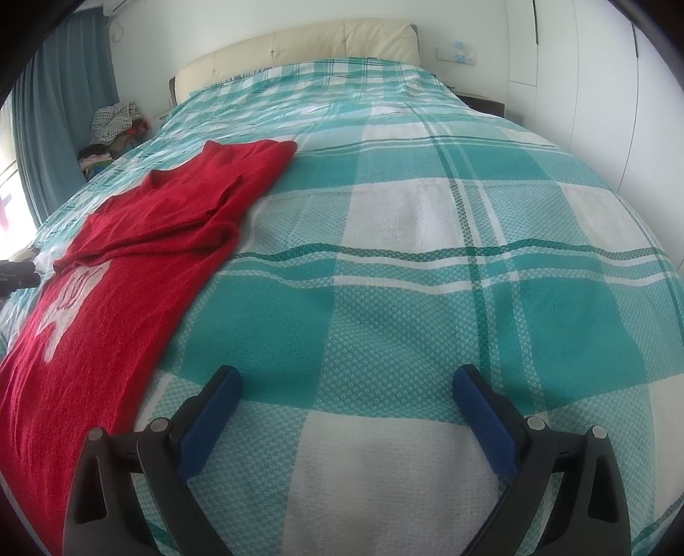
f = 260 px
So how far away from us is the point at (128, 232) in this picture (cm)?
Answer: 19.1 centimetres
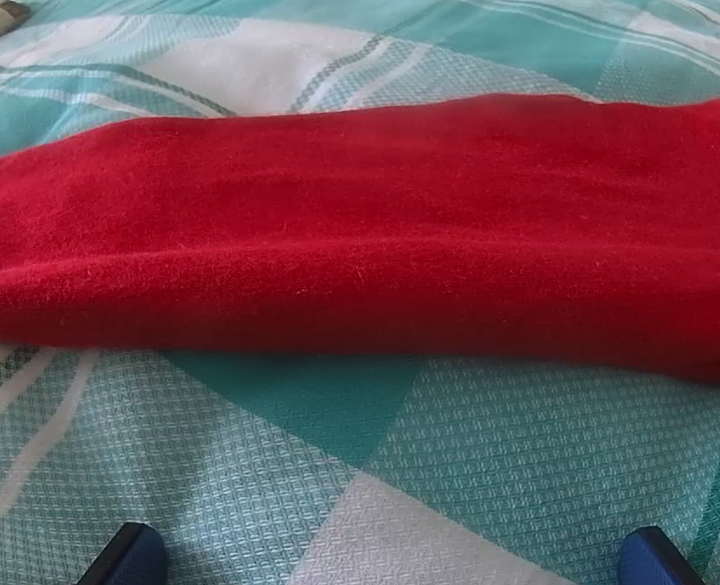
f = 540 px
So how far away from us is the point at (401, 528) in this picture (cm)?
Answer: 8.5 centimetres
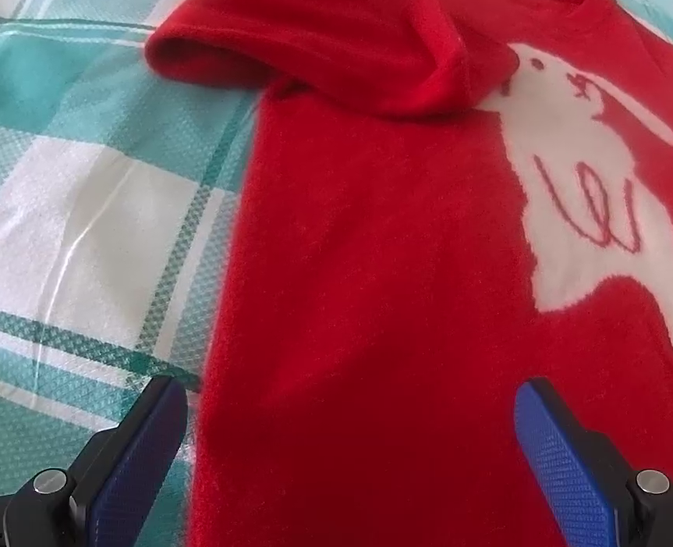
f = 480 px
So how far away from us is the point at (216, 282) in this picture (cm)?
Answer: 16.1 centimetres
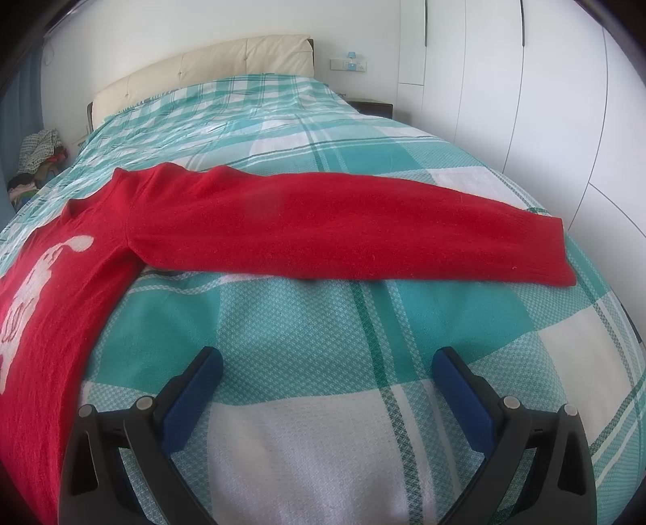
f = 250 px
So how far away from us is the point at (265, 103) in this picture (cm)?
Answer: 90.8 centimetres
